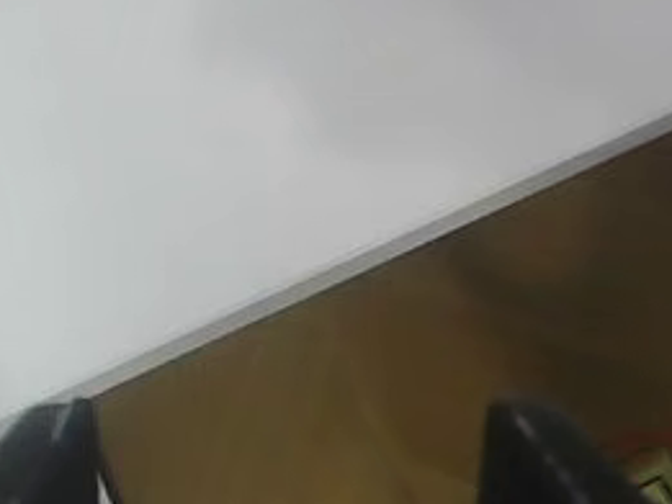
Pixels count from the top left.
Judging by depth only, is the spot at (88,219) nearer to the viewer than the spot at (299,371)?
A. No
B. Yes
B.
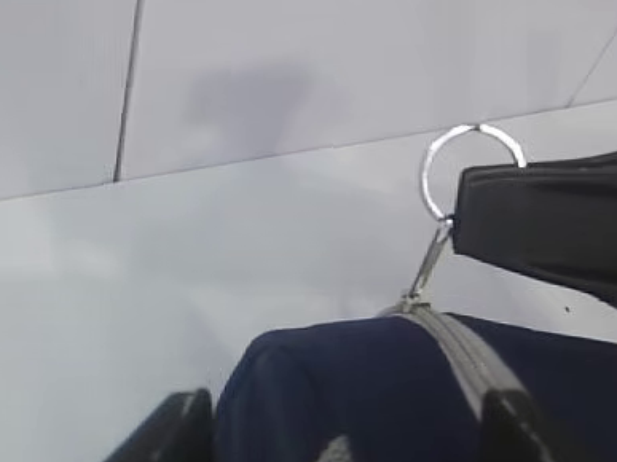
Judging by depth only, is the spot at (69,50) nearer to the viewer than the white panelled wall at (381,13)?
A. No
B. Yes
B.
